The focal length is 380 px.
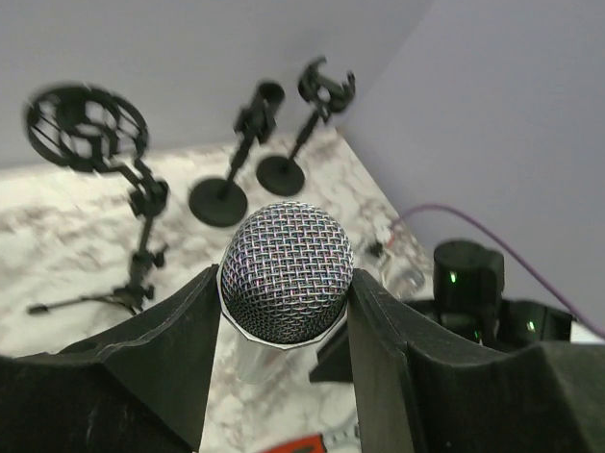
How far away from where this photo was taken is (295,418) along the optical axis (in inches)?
21.56

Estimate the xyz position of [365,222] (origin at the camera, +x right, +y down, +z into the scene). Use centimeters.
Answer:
(14.1, -0.9, 84.8)

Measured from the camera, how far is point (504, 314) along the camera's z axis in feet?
1.36

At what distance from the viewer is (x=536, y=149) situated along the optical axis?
69.4cm

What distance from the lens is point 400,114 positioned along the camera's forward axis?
34.91 inches

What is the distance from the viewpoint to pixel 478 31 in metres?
0.72

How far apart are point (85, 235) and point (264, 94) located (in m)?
0.34

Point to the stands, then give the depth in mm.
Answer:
(217,202), 680 mm

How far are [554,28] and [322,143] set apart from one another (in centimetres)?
50.4

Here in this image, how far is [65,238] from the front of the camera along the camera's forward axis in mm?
546

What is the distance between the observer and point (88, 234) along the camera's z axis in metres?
0.56

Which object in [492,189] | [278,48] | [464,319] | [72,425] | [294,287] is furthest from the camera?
[492,189]

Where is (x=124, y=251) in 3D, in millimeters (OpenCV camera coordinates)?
(-271, 38, 573)

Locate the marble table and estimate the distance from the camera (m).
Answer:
(52, 245), 0.532 m

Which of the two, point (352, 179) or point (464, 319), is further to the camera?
point (352, 179)

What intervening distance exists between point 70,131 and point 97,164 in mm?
33

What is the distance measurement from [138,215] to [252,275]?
0.24 metres

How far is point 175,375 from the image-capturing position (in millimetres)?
91

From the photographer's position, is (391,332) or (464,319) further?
(464,319)
